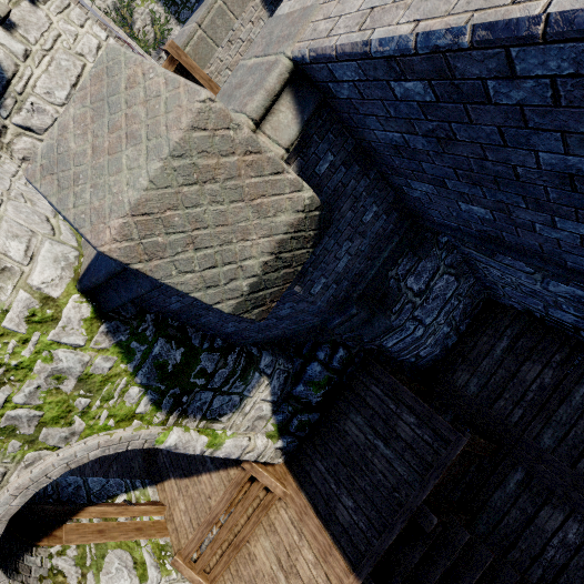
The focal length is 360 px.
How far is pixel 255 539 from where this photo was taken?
23.3 feet

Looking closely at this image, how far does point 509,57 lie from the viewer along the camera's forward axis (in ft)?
5.58

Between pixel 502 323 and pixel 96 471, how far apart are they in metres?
13.1

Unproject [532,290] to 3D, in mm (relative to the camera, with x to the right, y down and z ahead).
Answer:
(4050, -27, 5811)

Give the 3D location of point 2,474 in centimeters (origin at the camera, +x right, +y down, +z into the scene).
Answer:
(-373, 236, 479)

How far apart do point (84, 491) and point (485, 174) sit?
9241mm

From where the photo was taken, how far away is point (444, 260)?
6467 millimetres

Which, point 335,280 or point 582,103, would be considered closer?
point 582,103

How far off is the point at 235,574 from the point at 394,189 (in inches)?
304

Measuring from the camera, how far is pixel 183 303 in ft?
15.6

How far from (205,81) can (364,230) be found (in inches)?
185

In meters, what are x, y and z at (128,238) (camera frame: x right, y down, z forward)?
(-1.16, -0.38, 2.57)

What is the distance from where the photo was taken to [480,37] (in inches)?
67.6

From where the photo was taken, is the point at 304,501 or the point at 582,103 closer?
the point at 582,103

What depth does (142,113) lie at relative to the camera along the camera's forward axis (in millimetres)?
2632

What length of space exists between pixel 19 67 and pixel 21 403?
621 centimetres

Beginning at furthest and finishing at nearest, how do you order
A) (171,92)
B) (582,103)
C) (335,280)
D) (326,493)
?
(326,493), (335,280), (171,92), (582,103)

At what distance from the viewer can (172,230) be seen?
8.86 ft

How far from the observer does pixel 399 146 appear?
3235 millimetres

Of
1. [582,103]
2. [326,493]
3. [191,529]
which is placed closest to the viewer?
[582,103]

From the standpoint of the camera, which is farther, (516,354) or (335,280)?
(516,354)

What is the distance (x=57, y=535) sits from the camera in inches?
259

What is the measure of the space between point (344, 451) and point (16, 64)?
937 cm
